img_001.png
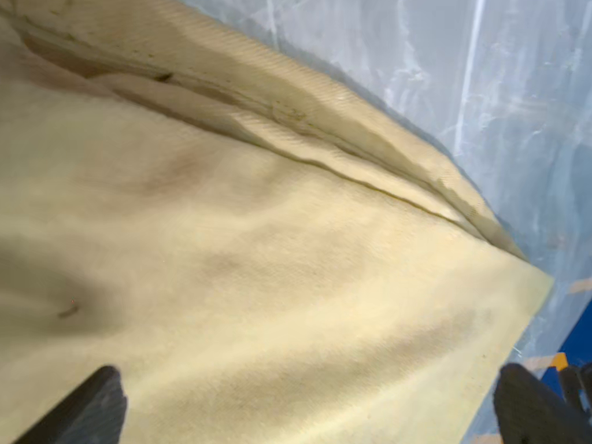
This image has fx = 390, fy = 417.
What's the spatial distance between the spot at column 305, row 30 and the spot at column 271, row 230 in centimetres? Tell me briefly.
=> The distance is about 7.0 centimetres.
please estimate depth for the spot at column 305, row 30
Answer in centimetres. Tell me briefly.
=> Looks like 13.2 centimetres.
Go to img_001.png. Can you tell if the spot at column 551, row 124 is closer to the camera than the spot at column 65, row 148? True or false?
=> false
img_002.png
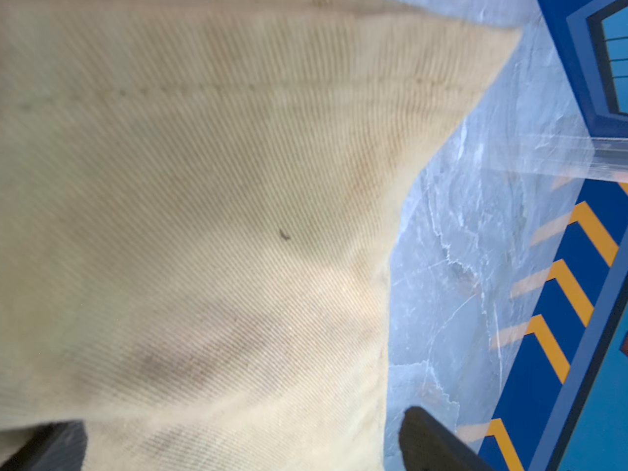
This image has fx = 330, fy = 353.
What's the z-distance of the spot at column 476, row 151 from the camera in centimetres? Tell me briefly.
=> Close to 25.4 centimetres.
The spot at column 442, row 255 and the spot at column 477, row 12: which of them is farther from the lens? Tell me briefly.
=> The farther one is the spot at column 442, row 255.
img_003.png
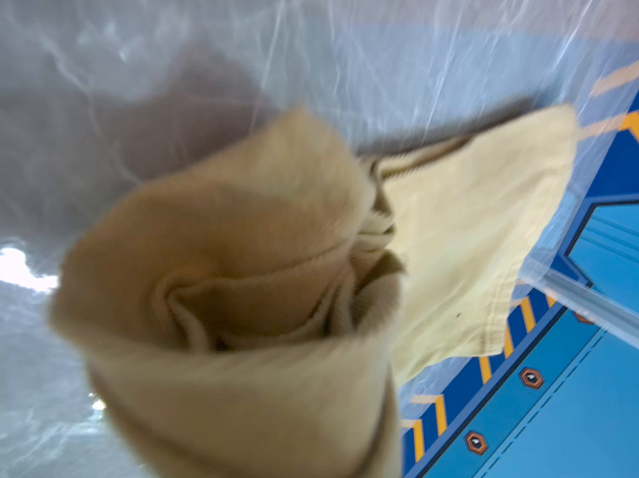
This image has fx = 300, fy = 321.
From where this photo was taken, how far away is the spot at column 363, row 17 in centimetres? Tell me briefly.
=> Somewhere near 9.8 centimetres.
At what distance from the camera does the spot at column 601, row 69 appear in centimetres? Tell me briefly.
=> It's 27.0 centimetres away.
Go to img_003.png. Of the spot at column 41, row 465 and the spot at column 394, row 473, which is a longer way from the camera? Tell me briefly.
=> The spot at column 41, row 465 lies farther out.
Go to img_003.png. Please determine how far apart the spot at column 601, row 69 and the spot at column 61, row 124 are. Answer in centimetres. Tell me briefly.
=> About 36.8 centimetres apart.
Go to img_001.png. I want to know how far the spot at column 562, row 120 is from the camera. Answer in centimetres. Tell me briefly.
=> That's 28.8 centimetres.
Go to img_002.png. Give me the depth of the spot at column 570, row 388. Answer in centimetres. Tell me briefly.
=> The spot at column 570, row 388 sits about 55.7 centimetres away.
